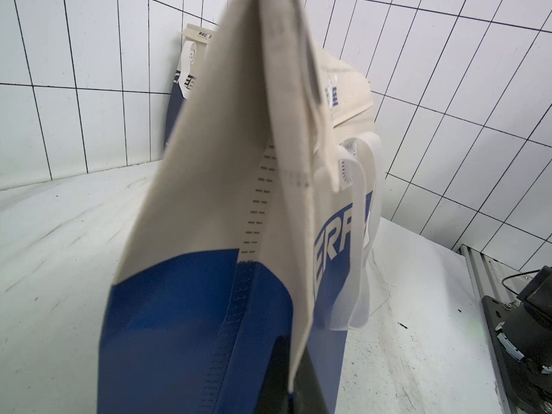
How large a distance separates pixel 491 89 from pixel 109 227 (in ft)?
2.439

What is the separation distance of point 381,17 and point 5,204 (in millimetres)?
760

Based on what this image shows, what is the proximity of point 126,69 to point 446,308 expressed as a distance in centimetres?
71.1

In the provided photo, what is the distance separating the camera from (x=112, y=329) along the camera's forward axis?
8.9 cm

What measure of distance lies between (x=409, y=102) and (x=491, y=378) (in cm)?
51.7

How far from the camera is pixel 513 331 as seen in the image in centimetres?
33.9

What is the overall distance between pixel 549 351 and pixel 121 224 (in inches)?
24.09

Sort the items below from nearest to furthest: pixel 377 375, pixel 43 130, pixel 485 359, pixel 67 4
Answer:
pixel 377 375 < pixel 485 359 < pixel 67 4 < pixel 43 130

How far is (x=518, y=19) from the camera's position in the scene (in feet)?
1.478

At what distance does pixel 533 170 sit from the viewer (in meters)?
0.502

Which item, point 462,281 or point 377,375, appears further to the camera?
point 462,281

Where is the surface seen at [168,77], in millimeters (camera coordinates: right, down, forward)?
(-246, -279, 569)

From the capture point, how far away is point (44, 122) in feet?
1.384

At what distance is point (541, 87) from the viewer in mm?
460

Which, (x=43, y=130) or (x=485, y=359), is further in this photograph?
(x=43, y=130)

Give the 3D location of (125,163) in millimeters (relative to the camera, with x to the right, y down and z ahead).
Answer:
(-338, -92, 562)

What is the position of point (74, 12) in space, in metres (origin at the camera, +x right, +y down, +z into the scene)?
(-0.320, -0.290, 0.401)

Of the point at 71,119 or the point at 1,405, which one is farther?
the point at 71,119

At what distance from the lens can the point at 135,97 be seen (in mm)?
529

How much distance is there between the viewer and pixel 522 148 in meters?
0.500

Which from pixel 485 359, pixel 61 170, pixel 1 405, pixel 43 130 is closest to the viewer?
pixel 1 405

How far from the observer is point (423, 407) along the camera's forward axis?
0.251 meters

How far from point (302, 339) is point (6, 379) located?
260 millimetres
